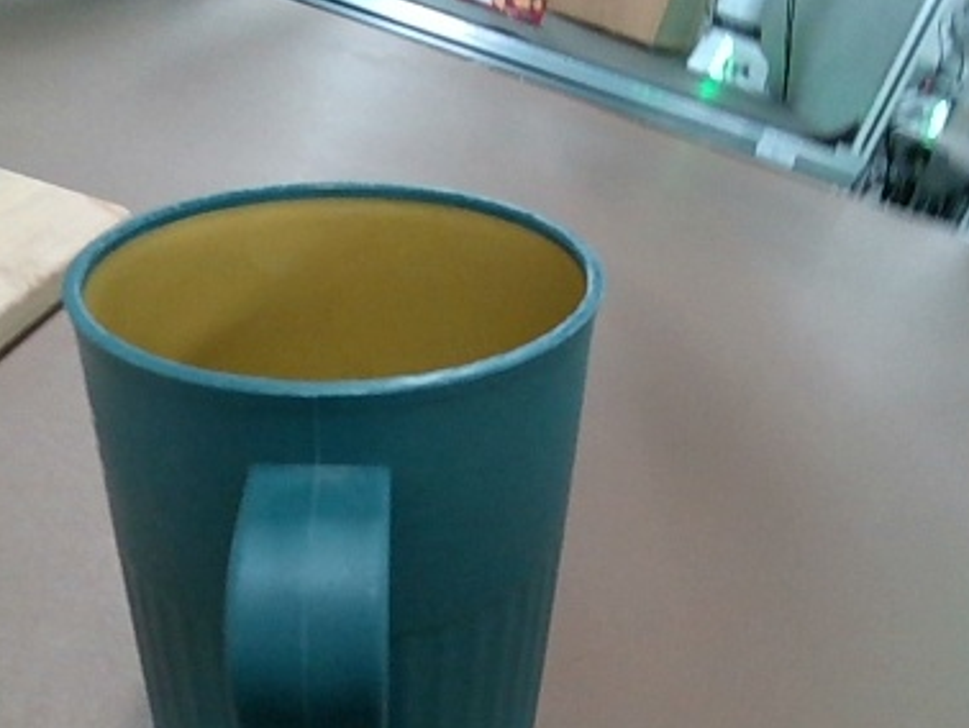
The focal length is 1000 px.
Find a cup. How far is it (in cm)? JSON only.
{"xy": [362, 547], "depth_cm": 10.5}
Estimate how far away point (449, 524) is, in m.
0.122
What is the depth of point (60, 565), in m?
0.252
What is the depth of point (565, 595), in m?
0.308
